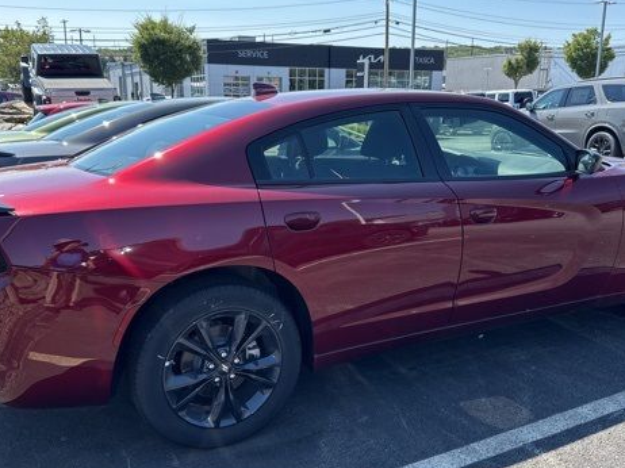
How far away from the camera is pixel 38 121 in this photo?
34.7 ft

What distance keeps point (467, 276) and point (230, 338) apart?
134cm

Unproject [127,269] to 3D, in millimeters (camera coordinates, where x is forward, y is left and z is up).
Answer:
(2579, 753, -147)

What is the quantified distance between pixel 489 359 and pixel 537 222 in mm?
895

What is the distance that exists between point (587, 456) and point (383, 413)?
3.20ft

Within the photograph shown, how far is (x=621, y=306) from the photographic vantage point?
4.68 meters

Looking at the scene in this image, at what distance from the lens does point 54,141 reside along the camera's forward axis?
7.00m

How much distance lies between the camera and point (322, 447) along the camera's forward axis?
295 cm

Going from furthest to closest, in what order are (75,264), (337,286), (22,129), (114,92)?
(114,92), (22,129), (337,286), (75,264)

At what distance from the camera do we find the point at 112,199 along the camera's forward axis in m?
2.65

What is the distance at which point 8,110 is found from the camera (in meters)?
22.0

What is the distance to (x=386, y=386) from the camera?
11.6ft

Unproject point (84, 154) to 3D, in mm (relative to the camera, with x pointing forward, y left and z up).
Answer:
(3691, 1327, 460)

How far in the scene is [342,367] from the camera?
3.82 metres

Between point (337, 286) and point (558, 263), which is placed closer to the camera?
point (337, 286)

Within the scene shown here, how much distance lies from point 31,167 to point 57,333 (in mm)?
1345

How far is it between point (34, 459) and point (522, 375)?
8.55 ft

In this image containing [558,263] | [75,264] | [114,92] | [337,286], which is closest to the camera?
[75,264]

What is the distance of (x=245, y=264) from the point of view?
2802 mm

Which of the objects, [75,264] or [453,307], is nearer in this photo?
[75,264]

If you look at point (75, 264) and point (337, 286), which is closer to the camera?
point (75, 264)

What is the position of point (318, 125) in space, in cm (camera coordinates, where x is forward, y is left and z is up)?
(317, -3, 54)

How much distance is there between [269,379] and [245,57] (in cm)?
5250
